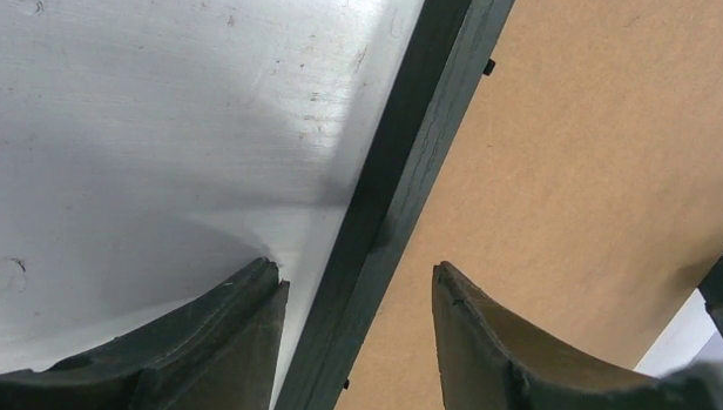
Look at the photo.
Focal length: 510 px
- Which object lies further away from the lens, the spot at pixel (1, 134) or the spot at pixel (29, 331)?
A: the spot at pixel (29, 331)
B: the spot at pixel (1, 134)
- A
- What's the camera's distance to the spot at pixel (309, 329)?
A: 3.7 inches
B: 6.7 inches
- B
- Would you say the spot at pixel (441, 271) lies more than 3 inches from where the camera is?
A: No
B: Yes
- B
